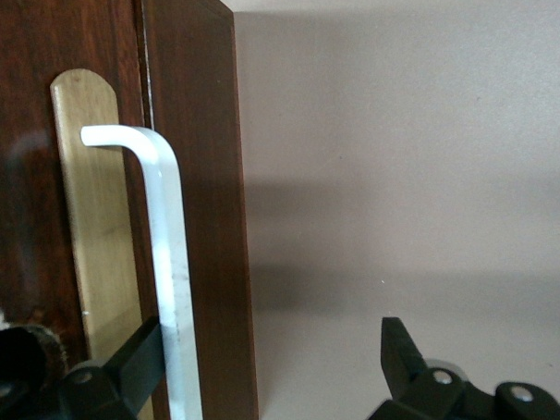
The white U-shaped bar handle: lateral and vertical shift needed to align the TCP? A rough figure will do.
4 centimeters left / 8 centimeters up

